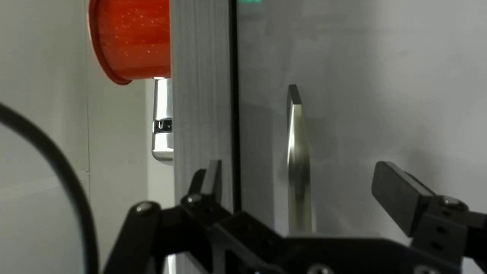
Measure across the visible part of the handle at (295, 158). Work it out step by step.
Real span ≈ 1.4 cm
Edges: (287, 159), (309, 158)
Span in the image = √((309 − 287)² + (159 − 158)²) = 22 px
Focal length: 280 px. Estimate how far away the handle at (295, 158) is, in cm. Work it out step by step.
Distance = focal length × real span ÷ span in the image = 280 × 1.4 ÷ 22 = 17.8 cm
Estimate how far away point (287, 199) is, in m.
0.195
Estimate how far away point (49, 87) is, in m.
0.707
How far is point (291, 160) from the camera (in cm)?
17.9
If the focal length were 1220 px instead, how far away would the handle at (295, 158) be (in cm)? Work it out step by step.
Distance = focal length × real span ÷ span in the image = 1220 × 1.4 ÷ 22 = 77.6 cm
